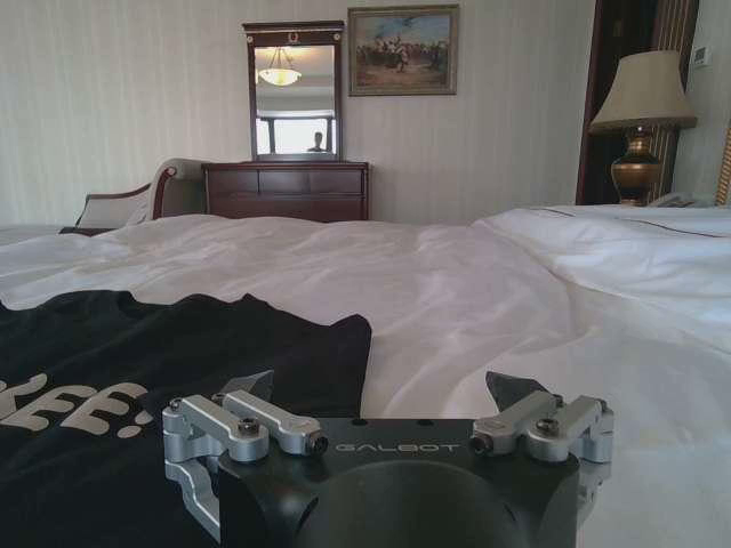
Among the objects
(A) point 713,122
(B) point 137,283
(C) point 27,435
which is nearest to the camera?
(C) point 27,435

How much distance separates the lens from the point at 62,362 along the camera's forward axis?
36.4 centimetres

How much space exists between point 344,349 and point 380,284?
251 millimetres

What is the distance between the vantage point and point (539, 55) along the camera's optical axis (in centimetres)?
317.2

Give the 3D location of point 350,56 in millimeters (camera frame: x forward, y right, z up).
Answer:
(3272, -77, 1638)

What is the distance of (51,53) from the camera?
134.89 inches

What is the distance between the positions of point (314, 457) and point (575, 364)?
0.296 meters

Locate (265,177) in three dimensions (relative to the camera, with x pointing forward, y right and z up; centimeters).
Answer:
(304.4, -64.6, 69.1)

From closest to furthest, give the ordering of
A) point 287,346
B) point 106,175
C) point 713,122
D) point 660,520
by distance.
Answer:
point 660,520 → point 287,346 → point 713,122 → point 106,175

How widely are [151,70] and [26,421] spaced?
3.804 metres

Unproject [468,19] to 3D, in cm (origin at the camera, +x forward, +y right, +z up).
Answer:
(316.2, 77.3, 185.0)

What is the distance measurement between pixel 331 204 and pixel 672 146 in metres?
1.936

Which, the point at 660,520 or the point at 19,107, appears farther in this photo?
the point at 19,107

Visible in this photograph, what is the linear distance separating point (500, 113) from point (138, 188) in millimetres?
2859

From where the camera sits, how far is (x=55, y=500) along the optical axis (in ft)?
0.758

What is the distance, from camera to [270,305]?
0.543m

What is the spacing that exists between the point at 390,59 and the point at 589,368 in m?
3.352

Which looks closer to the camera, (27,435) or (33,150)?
(27,435)

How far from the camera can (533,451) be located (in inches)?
5.01

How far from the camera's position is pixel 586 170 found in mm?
3188

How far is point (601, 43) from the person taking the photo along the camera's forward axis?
9.868 feet

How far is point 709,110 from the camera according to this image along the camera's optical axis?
1.937 metres
